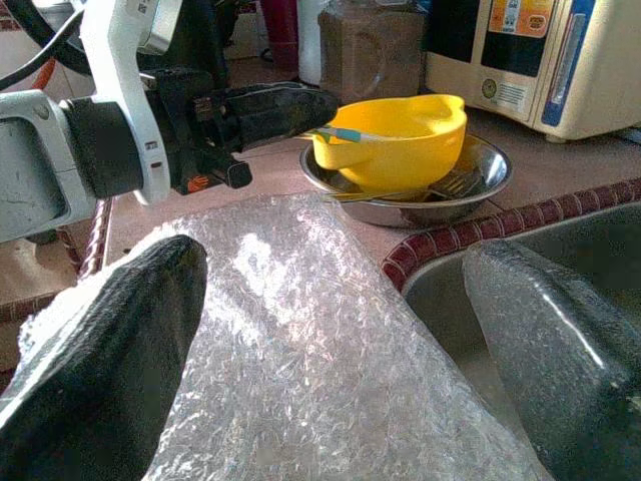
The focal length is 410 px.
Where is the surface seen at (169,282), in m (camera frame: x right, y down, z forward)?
(-0.029, 0.009, 0.078)

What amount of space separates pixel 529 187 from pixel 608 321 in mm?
301

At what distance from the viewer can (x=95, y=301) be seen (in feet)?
0.223

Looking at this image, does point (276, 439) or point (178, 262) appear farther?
point (276, 439)

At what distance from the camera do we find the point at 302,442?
12.8 centimetres

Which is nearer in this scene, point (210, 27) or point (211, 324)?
point (211, 324)

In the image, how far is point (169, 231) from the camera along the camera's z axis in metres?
0.207

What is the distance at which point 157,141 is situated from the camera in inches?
7.15

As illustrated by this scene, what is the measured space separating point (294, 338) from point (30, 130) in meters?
0.132

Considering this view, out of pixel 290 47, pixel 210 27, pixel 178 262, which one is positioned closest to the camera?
pixel 178 262

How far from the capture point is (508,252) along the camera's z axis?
8.5 cm

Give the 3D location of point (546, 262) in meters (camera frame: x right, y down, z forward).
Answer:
(0.045, 0.005, 0.078)

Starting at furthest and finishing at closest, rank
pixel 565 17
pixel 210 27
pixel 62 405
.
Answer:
pixel 210 27
pixel 565 17
pixel 62 405

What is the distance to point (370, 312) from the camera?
0.165 metres

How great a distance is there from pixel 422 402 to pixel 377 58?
0.423 metres

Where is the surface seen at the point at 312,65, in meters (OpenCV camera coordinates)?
(-0.006, -0.251, 0.596)

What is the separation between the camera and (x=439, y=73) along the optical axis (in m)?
0.476

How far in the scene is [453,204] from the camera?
0.856 feet

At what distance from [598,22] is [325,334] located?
1.062ft

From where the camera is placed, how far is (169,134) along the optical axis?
0.189 meters

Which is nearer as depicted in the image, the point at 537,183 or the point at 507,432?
the point at 507,432

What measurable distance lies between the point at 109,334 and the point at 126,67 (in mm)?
148

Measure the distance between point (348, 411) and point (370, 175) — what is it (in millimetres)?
175
